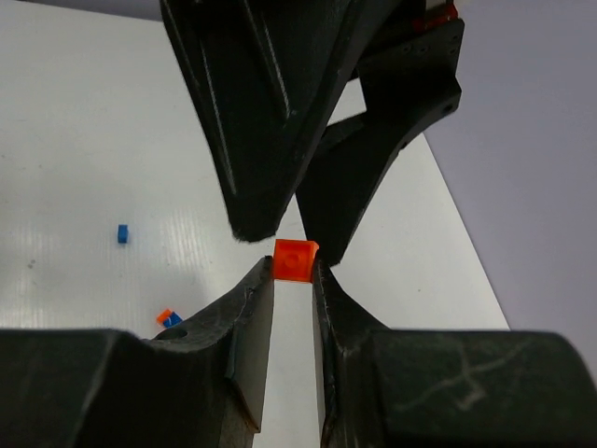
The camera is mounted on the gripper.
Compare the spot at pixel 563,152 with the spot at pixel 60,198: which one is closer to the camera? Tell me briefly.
Looks like the spot at pixel 60,198.
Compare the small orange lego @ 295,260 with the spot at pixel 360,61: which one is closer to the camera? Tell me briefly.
Looks like the small orange lego @ 295,260.
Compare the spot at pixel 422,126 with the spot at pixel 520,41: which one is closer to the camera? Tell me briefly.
Looks like the spot at pixel 422,126.
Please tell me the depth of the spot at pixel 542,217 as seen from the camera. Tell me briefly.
About 0.51 m.
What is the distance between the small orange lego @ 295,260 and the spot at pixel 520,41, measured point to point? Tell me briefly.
Straight line: 0.57 m.
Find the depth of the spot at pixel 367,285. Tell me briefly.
The depth is 0.50 m.
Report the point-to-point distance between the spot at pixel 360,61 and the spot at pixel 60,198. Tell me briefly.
About 0.39 m apart.
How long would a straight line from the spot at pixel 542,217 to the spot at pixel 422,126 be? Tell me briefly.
0.41 m
